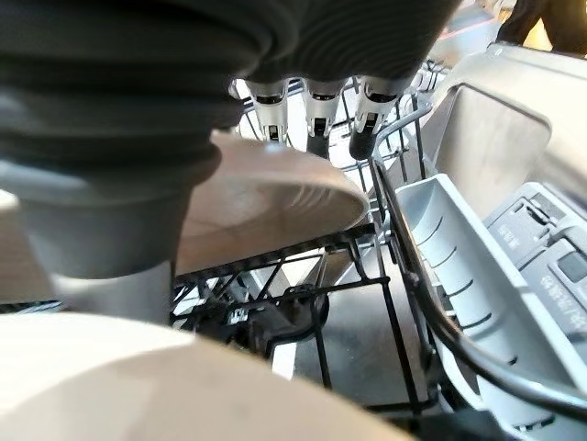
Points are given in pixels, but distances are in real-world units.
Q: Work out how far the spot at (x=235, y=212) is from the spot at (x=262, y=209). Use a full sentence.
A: The distance of the spot at (x=235, y=212) from the spot at (x=262, y=209) is about 1.3 cm.
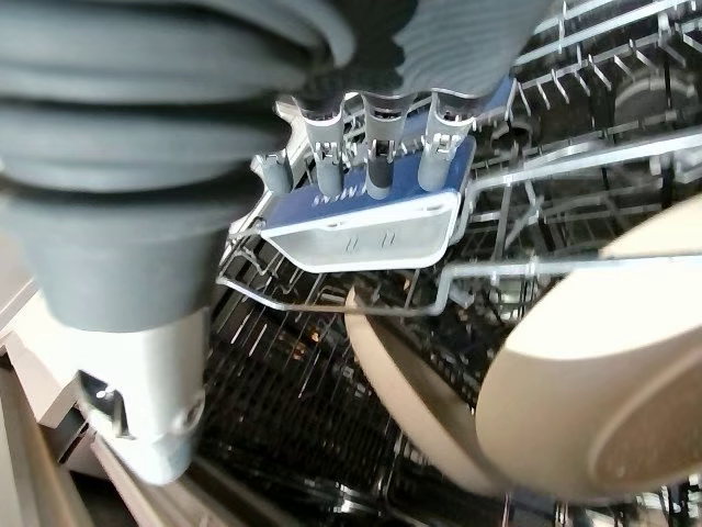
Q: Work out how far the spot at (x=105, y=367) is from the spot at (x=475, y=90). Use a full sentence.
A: The distance of the spot at (x=105, y=367) from the spot at (x=475, y=90) is about 10.3 cm.
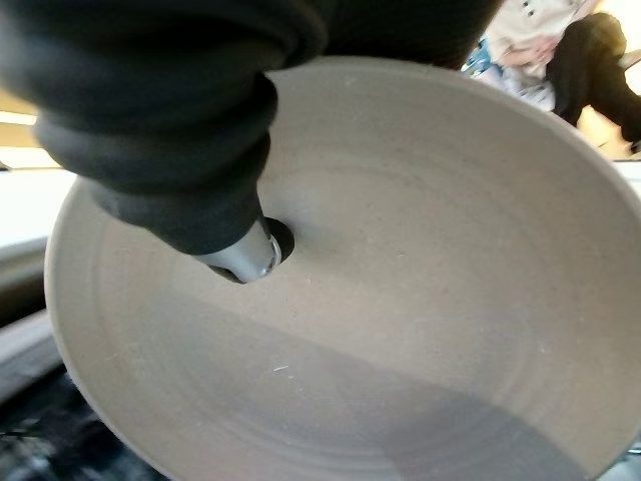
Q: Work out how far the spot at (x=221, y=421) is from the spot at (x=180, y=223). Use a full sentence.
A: The distance of the spot at (x=221, y=421) from the spot at (x=180, y=223) is about 13.3 cm.
